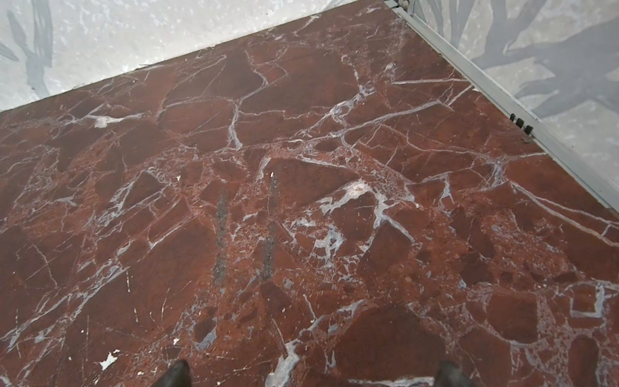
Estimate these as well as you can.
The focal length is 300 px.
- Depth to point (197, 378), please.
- 0.211 m.
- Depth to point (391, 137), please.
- 0.318 m.
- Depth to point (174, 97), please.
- 0.408 m.
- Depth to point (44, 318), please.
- 0.252 m.
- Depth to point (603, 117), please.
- 0.300 m.
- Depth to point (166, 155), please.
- 0.347 m.
